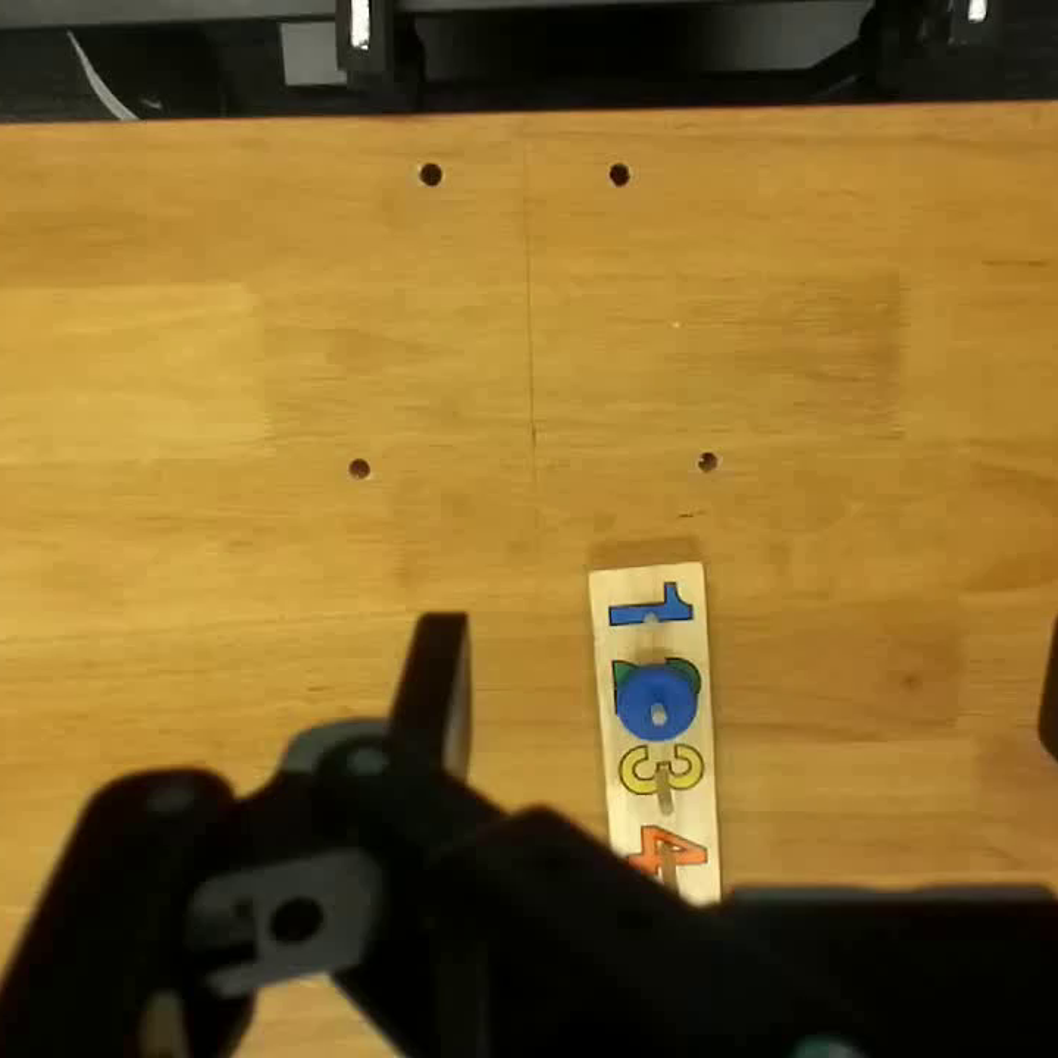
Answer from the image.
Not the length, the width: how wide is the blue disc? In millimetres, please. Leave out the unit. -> 39
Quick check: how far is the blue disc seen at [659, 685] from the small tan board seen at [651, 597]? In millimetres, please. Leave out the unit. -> 43
